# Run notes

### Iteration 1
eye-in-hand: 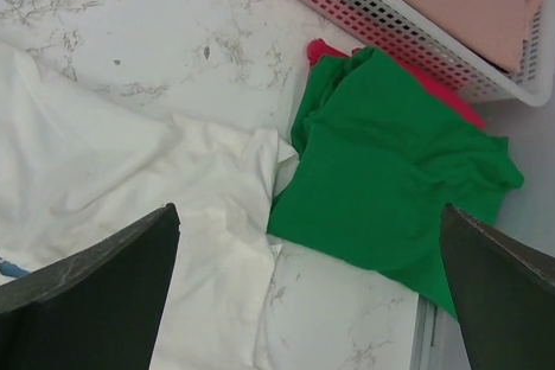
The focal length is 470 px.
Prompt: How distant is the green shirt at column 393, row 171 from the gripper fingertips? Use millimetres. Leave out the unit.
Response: 284


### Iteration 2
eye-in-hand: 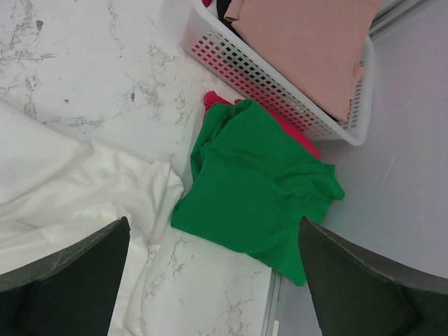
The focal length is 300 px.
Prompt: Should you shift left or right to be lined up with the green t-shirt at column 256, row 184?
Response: right


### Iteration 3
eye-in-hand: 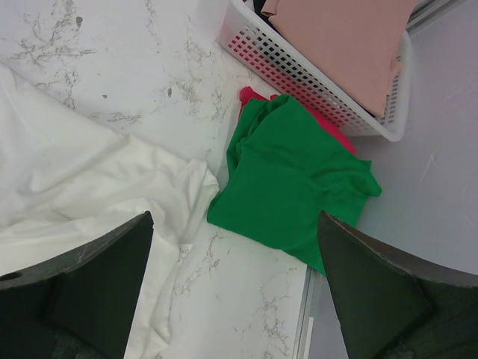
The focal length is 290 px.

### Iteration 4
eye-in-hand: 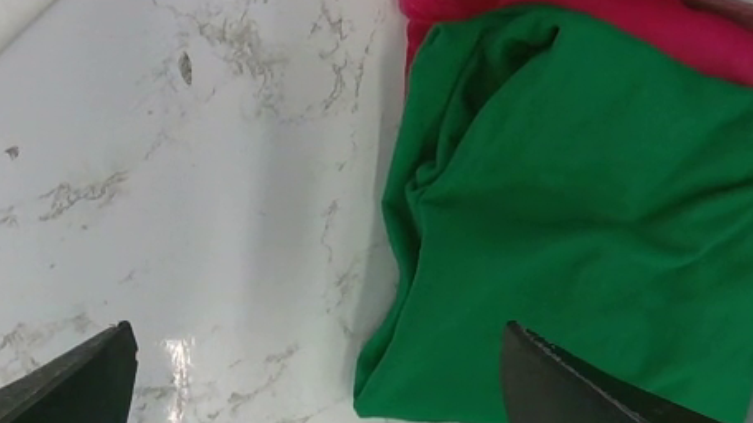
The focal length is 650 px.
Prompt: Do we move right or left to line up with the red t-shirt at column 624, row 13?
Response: right

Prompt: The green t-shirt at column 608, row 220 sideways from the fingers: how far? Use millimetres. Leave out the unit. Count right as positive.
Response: +136

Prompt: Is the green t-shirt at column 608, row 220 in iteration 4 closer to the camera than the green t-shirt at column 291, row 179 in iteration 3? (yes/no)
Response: Yes

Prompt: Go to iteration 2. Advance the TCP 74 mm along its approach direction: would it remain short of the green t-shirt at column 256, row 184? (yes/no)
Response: Yes

